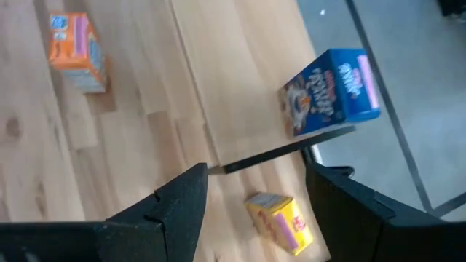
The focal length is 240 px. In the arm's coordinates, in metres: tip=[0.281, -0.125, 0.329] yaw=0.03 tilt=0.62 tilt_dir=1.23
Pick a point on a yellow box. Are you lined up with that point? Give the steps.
Yellow box: pixel (274, 211)
Spot straight below the gripper: (195, 180)
Gap right in the image ≈ 0.102 m
Gap up in the image ≈ -0.044 m
Image right, in the arm's axes = (cos(yaw), sin(yaw)) = (cos(0.03), sin(0.03)) = (1.000, 0.030)
Image up, in the arm's axes = (-sin(yaw), cos(yaw)) = (-0.030, 1.000)
Move = gap right × image right + gap up × image up = 0.102 × (1.000, 0.030) + (-0.044) × (-0.030, 1.000) = (0.103, -0.041) m
New position = tip + move = (0.281, -0.125) + (0.103, -0.041) = (0.384, -0.166) m
Length of the move = √(0.103² + (-0.041)²) = 0.111 m
Lined up (within 0.02 m)? 0.111 ≥ 0.02, so no
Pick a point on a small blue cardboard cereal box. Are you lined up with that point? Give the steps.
Small blue cardboard cereal box: pixel (328, 95)
Spot straight below the gripper: (195, 180)
Gap right in the image ≈ 0.108 m
Gap up in the image ≈ 0.082 m
Image right, in the arm's axes = (cos(yaw), sin(yaw)) = (cos(0.03), sin(0.03)) = (1.000, 0.030)
Image up, in the arm's axes = (-sin(yaw), cos(yaw)) = (-0.030, 1.000)
Move = gap right × image right + gap up × image up = 0.108 × (1.000, 0.030) + 0.082 × (-0.030, 1.000) = (0.106, 0.085) m
New position = tip + move = (0.281, -0.125) + (0.106, 0.085) = (0.387, -0.040) m
Length of the move = √(0.106² + 0.085²) = 0.136 m
Lined up (within 0.02 m)? 0.136 ≥ 0.02, so no
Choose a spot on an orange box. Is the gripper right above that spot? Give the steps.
Orange box: pixel (76, 57)
Spot straight below the gripper: (195, 180)
Gap right in the image ≈ -0.170 m
Gap up in the image ≈ 0.150 m
Image right, in the arm's axes = (cos(yaw), sin(yaw)) = (cos(0.03), sin(0.03)) = (1.000, 0.030)
Image up, in the arm's axes = (-sin(yaw), cos(yaw)) = (-0.030, 1.000)
Move = gap right × image right + gap up × image up = -0.170 × (1.000, 0.030) + 0.150 × (-0.030, 1.000) = (-0.175, 0.145) m
New position = tip + move = (0.281, -0.125) + (-0.175, 0.145) = (0.106, 0.020) m
Length of the move = √((-0.175)² + 0.145²) = 0.227 m
Lined up (within 0.02 m)? 0.227 ≥ 0.02, so no
